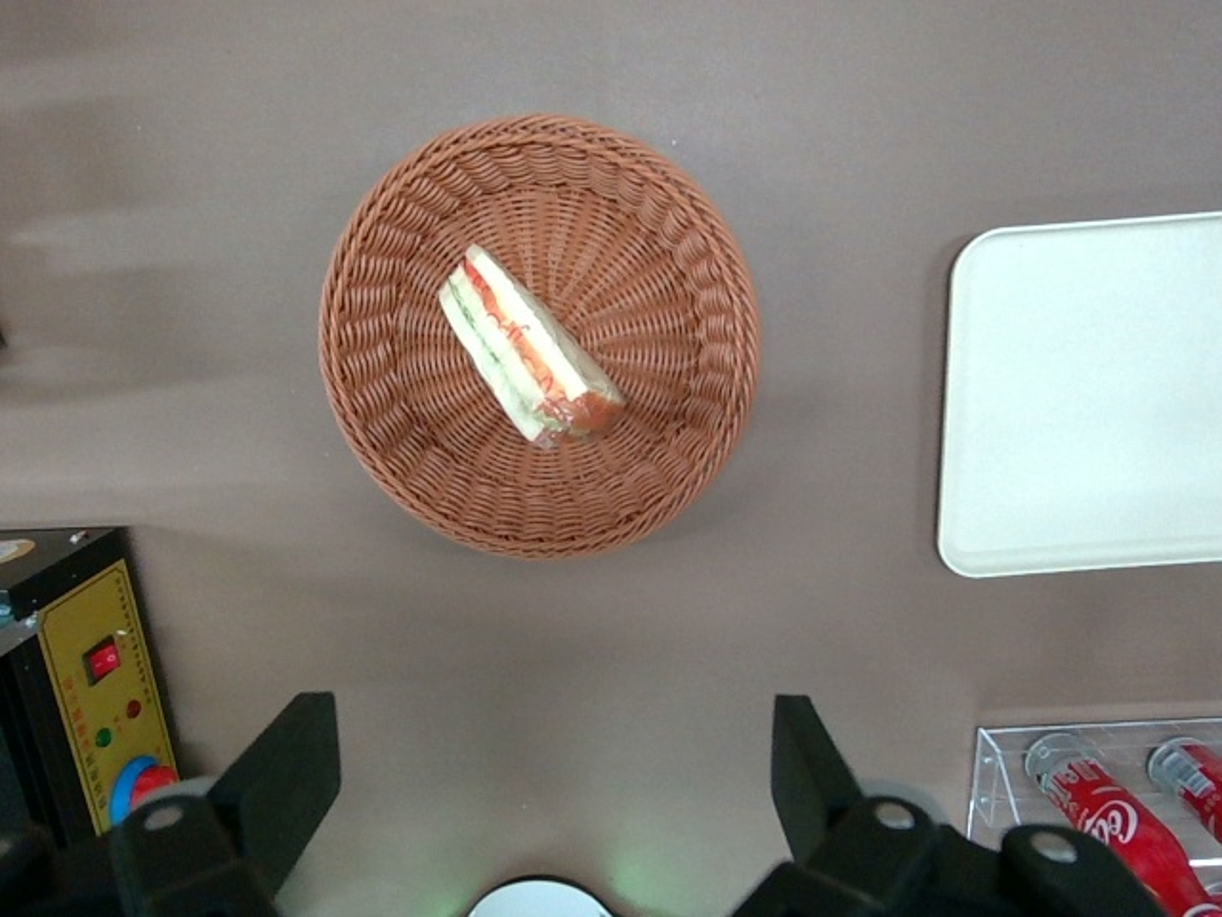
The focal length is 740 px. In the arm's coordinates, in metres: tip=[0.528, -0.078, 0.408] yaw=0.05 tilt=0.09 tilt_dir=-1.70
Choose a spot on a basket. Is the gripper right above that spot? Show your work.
Basket: pixel (608, 234)
Where the gripper would land: (602, 417)
Error right in the image ≈ 0.005 m
Error up in the image ≈ 0.120 m
Image right, in the arm's axes = (cos(yaw), sin(yaw)) = (cos(0.05), sin(0.05)) = (0.999, 0.050)
Image up, in the arm's axes = (-sin(yaw), cos(yaw)) = (-0.050, 0.999)
Move = error right × image right + error up × image up = 0.005 × (0.999, 0.050) + 0.120 × (-0.050, 0.999) = (-0.001, 0.120) m
New position = tip + move = (0.528, -0.078) + (-0.001, 0.120) = (0.527, 0.042) m
Length of the move = √((-0.001)² + 0.120²) = 0.120 m
Lined up (within 0.02 m)? 0.120 ≥ 0.02, so no
